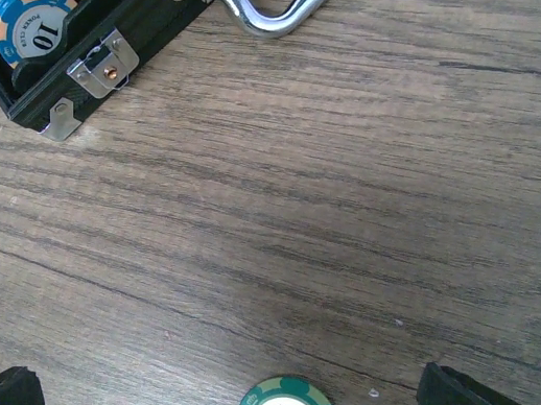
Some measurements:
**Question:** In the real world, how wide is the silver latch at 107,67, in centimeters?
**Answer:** Close to 2.7 centimeters.

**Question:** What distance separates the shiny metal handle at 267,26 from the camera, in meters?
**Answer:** 0.166 meters, roughly.

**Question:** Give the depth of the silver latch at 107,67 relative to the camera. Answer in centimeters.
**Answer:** 16.8 centimeters.

